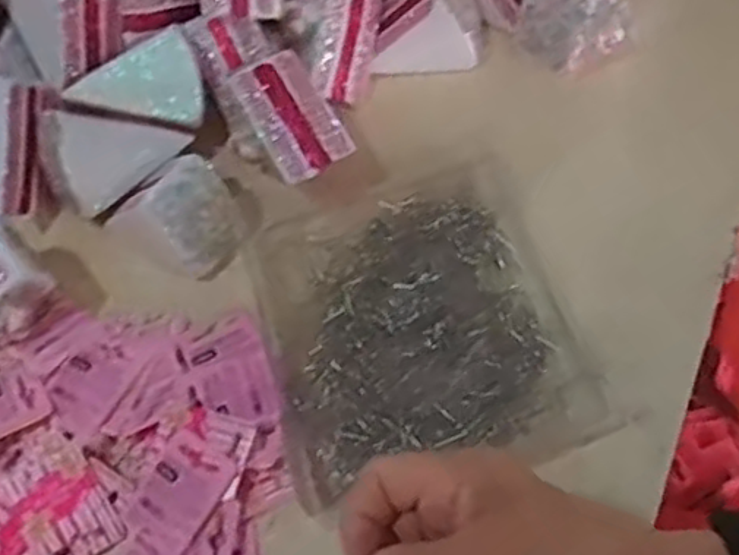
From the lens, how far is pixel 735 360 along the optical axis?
59.7 centimetres

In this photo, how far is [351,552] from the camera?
1.101ft

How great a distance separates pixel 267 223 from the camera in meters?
0.63

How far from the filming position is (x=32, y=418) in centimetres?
54.7

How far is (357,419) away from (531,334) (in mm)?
118

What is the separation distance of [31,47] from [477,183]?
32.8 centimetres

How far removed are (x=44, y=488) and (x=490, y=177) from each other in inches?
13.21

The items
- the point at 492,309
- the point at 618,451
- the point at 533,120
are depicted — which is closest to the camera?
the point at 618,451

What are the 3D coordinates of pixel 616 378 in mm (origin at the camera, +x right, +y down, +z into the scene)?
(150, 61, 527)

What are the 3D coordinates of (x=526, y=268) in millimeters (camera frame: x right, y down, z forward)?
(103, -5, 573)

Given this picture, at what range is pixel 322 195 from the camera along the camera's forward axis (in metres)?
0.63

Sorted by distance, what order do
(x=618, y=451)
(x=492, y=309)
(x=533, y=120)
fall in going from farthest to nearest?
(x=533, y=120)
(x=492, y=309)
(x=618, y=451)

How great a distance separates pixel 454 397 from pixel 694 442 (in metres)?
0.28

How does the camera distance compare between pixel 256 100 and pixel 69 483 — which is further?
pixel 256 100

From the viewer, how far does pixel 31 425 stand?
54.7cm

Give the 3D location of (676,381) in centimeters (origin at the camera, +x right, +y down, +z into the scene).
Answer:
(18.9, 6.4, 52.9)

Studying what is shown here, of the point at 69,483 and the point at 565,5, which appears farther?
the point at 565,5

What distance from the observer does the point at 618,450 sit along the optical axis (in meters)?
0.51

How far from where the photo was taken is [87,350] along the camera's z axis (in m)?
0.57

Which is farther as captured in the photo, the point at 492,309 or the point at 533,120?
the point at 533,120

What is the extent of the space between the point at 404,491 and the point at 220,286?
318mm

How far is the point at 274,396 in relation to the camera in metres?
0.54

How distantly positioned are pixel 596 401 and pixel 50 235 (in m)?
0.40
